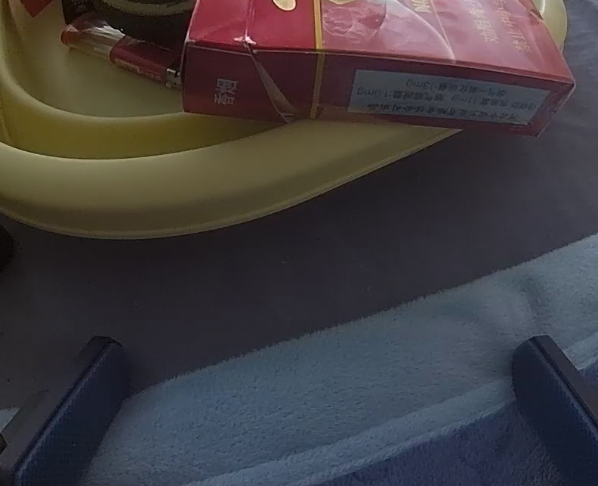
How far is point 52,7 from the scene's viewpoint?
168mm

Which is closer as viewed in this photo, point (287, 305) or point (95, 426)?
point (95, 426)

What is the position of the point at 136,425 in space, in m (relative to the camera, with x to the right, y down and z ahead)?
(-0.038, 0.042, 0.100)

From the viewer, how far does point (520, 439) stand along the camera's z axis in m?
0.100

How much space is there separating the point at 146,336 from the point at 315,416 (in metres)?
0.047

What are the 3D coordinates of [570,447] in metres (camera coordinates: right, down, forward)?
(0.053, 0.041, 0.077)

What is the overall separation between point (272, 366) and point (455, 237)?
0.063 metres

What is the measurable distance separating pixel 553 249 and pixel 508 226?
0.016m

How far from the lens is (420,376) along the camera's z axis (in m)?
0.109

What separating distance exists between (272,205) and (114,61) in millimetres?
97

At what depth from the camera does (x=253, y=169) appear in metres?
0.104

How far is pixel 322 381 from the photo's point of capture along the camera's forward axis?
107mm

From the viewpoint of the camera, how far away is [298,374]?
0.108 metres

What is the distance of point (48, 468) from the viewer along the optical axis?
70 mm

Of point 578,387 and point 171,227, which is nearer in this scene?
point 578,387

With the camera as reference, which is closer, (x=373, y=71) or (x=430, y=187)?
(x=373, y=71)

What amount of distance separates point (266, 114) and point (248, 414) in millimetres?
69

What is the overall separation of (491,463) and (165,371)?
0.082 m

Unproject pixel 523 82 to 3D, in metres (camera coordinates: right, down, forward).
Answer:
(0.051, -0.037, 0.095)

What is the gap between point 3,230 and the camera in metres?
0.121

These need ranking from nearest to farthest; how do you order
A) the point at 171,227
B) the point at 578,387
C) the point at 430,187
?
1. the point at 578,387
2. the point at 171,227
3. the point at 430,187

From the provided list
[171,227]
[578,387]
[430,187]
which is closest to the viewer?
[578,387]

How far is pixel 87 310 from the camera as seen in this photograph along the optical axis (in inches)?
4.67
